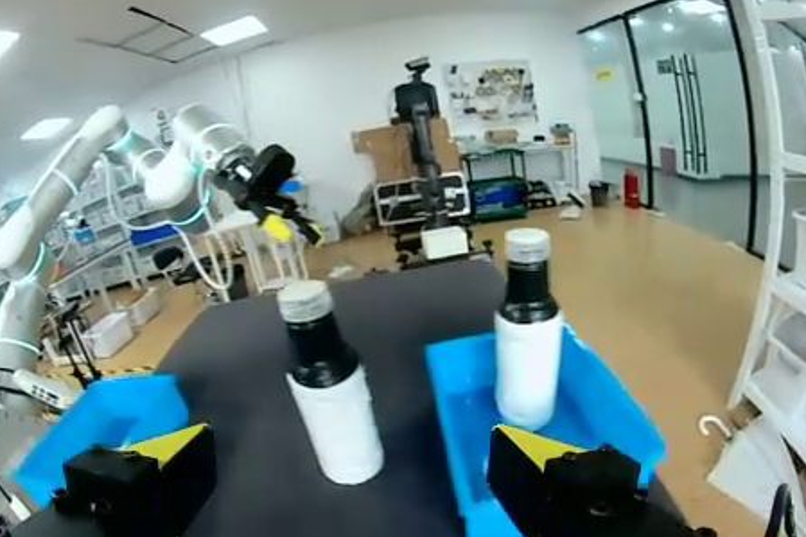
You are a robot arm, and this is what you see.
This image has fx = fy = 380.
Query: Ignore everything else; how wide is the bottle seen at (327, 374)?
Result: 6.4 cm
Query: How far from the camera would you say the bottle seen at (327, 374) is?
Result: 29.6 cm
